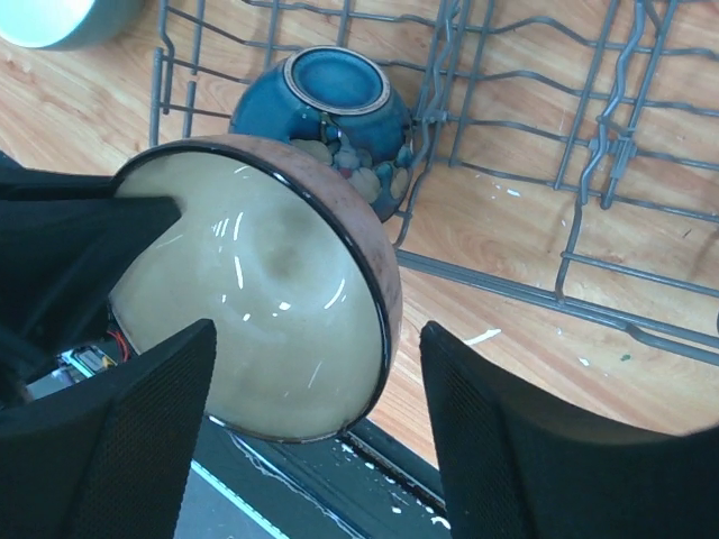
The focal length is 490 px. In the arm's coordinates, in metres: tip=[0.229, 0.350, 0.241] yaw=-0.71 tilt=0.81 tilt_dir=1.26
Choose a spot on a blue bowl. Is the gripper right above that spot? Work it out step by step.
Blue bowl: at (321, 103)
Spot straight below the gripper: (365, 301)
Gap right in the image ≈ -0.046 m
Gap up in the image ≈ 0.091 m
Image right, in the arm's axes = (cos(yaw), sin(yaw)) = (cos(-0.71), sin(-0.71)) = (0.758, -0.652)
Image up, in the arm's axes = (-sin(yaw), cos(yaw)) = (0.652, 0.758)
Move = gap right × image right + gap up × image up = -0.046 × (0.758, -0.652) + 0.091 × (0.652, 0.758) = (0.024, 0.099) m
Goal = tip + move = (0.229, 0.350) + (0.024, 0.099) = (0.253, 0.449) m
Length of the move = √(0.024² + 0.099²) = 0.102 m
Lined up (within 0.02 m)? 0.102 ≥ 0.02, so no
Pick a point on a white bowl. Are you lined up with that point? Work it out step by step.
White bowl: at (37, 25)
Spot straight below the gripper: (365, 301)
Gap right in the image ≈ -0.330 m
Gap up in the image ≈ 0.186 m
Image right, in the arm's axes = (cos(yaw), sin(yaw)) = (cos(-0.71), sin(-0.71)) = (0.758, -0.652)
Image up, in the arm's axes = (-sin(yaw), cos(yaw)) = (0.652, 0.758)
Move = gap right × image right + gap up × image up = -0.330 × (0.758, -0.652) + 0.186 × (0.652, 0.758) = (-0.129, 0.356) m
Goal = tip + move = (0.229, 0.350) + (-0.129, 0.356) = (0.100, 0.706) m
Length of the move = √((-0.129)² + 0.356²) = 0.379 m
Lined up (within 0.02 m)? 0.379 ≥ 0.02, so no
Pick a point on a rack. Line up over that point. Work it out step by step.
Rack: at (461, 27)
Spot straight below the gripper: (365, 301)
Gap right in the image ≈ 0.009 m
Gap up in the image ≈ 0.155 m
Image right, in the arm's axes = (cos(yaw), sin(yaw)) = (cos(-0.71), sin(-0.71)) = (0.758, -0.652)
Image up, in the arm's axes = (-sin(yaw), cos(yaw)) = (0.652, 0.758)
Move = gap right × image right + gap up × image up = 0.009 × (0.758, -0.652) + 0.155 × (0.652, 0.758) = (0.108, 0.112) m
Goal = tip + move = (0.229, 0.350) + (0.108, 0.112) = (0.337, 0.462) m
Length of the move = √(0.108² + 0.112²) = 0.156 m
Already lined up (within 0.02 m)? 0.156 ≥ 0.02, so no
